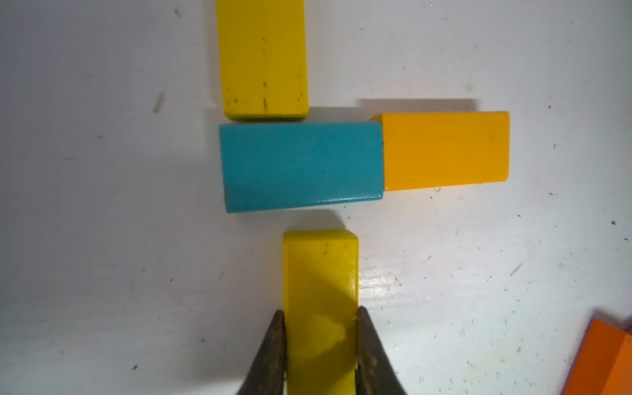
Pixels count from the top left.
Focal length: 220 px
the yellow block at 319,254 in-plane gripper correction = Right by 2 mm and up by 32 mm.
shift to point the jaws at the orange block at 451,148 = Right by 56 mm and up by 62 mm.
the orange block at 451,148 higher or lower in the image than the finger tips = Higher.
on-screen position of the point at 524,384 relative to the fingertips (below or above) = Below.
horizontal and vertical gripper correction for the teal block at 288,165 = Left by 9 mm and up by 61 mm.
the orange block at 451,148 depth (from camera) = 92 mm.
